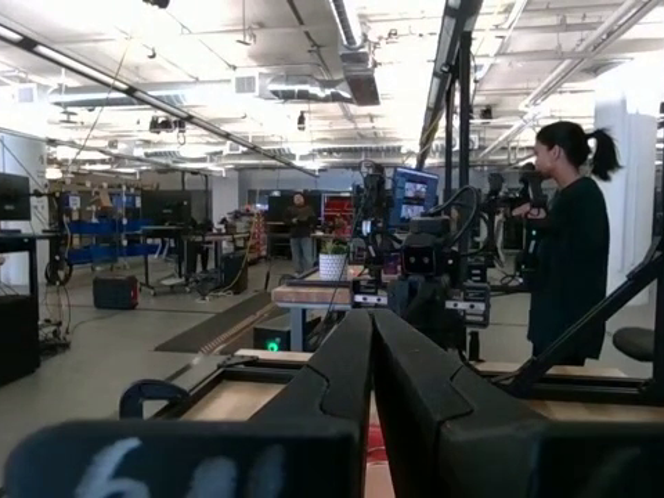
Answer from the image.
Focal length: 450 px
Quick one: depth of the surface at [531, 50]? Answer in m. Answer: The depth is 4.09 metres.
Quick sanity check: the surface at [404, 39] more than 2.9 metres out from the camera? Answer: yes
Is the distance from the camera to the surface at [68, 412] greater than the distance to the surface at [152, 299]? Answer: no
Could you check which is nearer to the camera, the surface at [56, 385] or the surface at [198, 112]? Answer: The surface at [56, 385] is in front.
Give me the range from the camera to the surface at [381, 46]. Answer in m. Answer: Estimated at 4.19 metres.
